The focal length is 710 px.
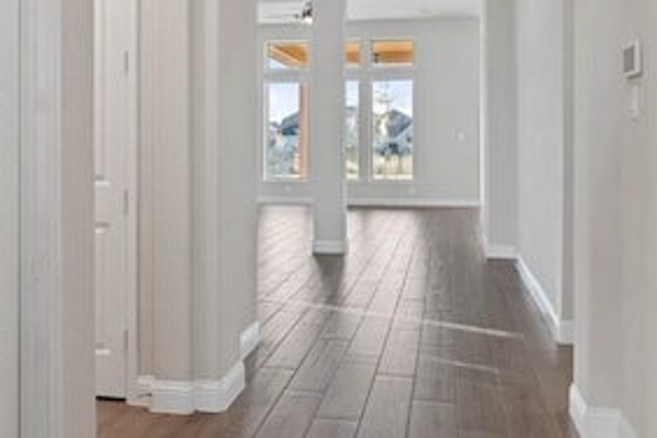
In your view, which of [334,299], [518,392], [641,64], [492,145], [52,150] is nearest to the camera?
[52,150]

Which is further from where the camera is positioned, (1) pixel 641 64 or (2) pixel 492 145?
(2) pixel 492 145

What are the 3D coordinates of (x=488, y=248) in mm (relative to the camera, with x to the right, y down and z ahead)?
(1473, 243, 6711)

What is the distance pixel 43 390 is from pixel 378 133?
9.70 metres

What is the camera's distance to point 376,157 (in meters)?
11.4

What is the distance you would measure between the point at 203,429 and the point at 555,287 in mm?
2345

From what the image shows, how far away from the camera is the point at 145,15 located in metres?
2.91

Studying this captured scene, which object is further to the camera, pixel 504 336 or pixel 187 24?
pixel 504 336

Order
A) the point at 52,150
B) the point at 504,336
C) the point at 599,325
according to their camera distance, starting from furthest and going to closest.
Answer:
the point at 504,336
the point at 599,325
the point at 52,150

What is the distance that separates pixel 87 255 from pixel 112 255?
38.6 inches

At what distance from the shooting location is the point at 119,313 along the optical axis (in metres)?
3.14

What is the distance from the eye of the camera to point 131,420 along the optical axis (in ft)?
9.86

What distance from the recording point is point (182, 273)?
2.97 m

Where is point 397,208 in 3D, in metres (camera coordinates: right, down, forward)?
(1.05, -0.20, 11.09)

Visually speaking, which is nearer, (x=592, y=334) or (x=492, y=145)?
(x=592, y=334)

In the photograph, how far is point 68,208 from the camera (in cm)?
200

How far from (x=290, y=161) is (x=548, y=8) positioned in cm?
779

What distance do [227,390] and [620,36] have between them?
2159mm

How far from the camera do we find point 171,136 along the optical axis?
115 inches

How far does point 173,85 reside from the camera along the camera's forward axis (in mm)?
2869

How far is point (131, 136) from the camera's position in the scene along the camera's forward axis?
301 centimetres

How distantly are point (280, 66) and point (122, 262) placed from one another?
8.82 meters

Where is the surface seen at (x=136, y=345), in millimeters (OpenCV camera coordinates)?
(-844, 541, 3125)
